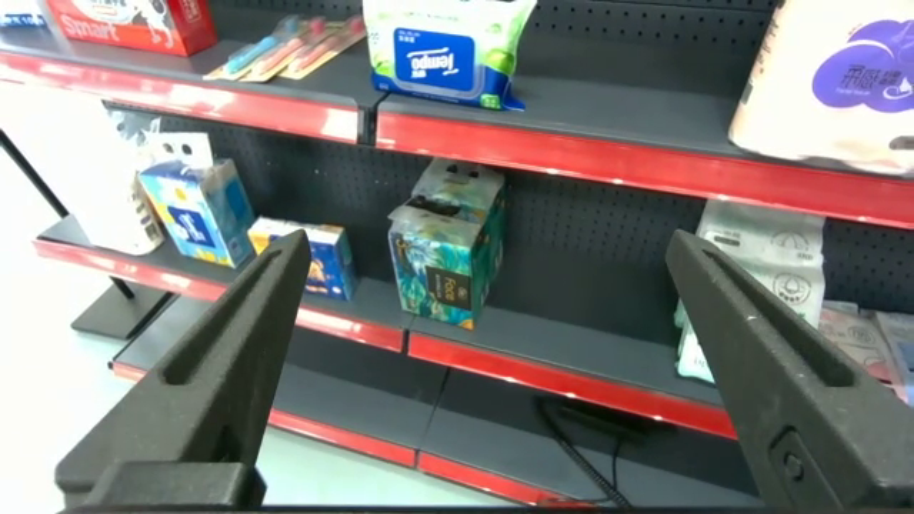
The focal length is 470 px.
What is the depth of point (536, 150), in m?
0.48
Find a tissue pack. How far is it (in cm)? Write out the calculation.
Pixel: (197, 197)
Edges: (182, 162), (234, 266)
Apparent size = √((234 − 182)² + (266 − 162)²) = 116 px
Real size ≈ 18.8 cm
Distance = focal length × real size ÷ apparent size = 470 × 18.8 ÷ 116 = 76.2 cm
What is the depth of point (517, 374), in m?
0.72
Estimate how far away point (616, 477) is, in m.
0.92
